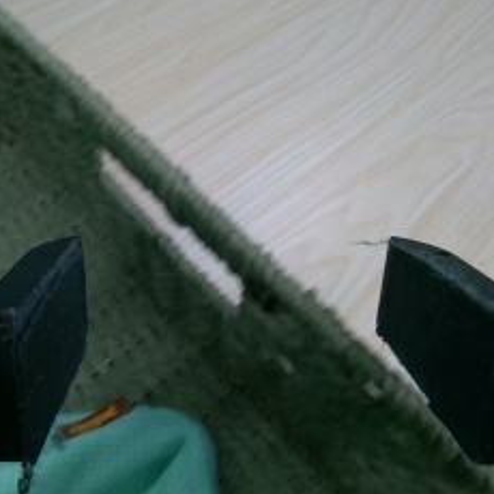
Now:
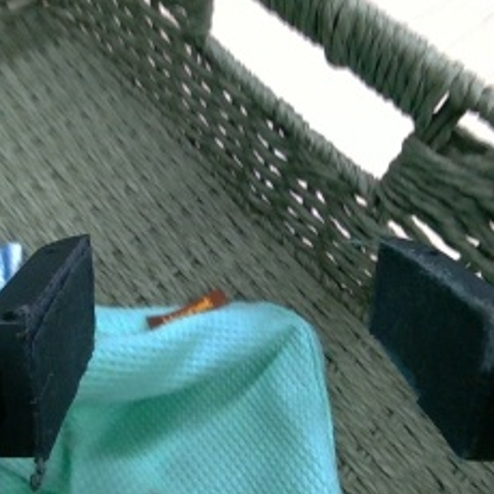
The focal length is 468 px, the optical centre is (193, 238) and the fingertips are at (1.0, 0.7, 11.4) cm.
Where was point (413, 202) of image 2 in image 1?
[260, 338]
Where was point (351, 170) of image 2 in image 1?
[217, 300]
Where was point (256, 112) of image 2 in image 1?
[144, 239]
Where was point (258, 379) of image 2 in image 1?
[155, 485]
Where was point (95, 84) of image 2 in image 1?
[30, 187]
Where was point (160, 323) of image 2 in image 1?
[72, 432]
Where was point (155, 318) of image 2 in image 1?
[69, 427]
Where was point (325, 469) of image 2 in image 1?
out of view
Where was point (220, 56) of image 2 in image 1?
[111, 190]
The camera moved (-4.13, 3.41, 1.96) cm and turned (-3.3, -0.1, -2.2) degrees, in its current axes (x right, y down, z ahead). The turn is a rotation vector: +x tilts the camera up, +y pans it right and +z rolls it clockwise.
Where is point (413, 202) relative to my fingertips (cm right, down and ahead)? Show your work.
In image 1: (260, 338)
Lens distortion: small
With the camera's turn undone = (260, 338) rotated by (3.3, 0.1, 2.2) degrees = (257, 313)
Parallax in x = 257 − 413 = -156 px
Pixels from centre = 257 − 193 = 64 px
Depth = (focal length × move right − pixels from centre × move ahead) ÷ parallax = (468 × (-4.13) − 64 × 1.96) ÷ (-156) = (-1932.84 − 125.44) ÷ (-156) = -2058.28 ÷ (-156) = 13.2 cm
Right of the camera = (x − centre x) × depth ÷ focal length = (413 − 193) × 13.2 ÷ 468 = 6.2 cm
Down from the camera = (y − centre y) × depth ÷ focal length = (202 − 238) × 13.2 ÷ 468 = -1.0 cm
From the fingertips = (right, down, depth) − fingertips = (6.2, -1.0, 13.2) − (1.0, 0.7, 11.4) = (5.2, -1.7, 1.8) cm
Is that point where the fingertips would close? no
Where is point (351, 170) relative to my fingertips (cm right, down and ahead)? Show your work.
In image 1: (217, 300)
Lens distortion: small
With the camera's turn undone = (217, 300) rotated by (3.3, 0.1, 2.2) degrees = (216, 274)
Parallax in x = 216 − 351 = -135 px
Pixels from centre = 216 − 193 = 23 px
Depth = (focal length × move right − pixels from centre × move ahead) ÷ parallax = (468 × (-4.13) − 23 × 1.96) ÷ (-135) = (-1932.84 − 45.08) ÷ (-135) = -1977.92 ÷ (-135) = 14.7 cm
Right of the camera = (x − centre x) × depth ÷ focal length = (351 − 193) × 14.7 ÷ 468 = 5.0 cm
Down from the camera = (y − centre y) × depth ÷ focal length = (170 − 238) × 14.7 ÷ 468 = -2.1 cm
From the fingertips = (right, down, depth) − fingertips = (5.0, -2.1, 14.7) − (1.0, 0.7, 11.4) = (4.0, -2.8, 3.3) cm
Is that point where the fingertips would close? no
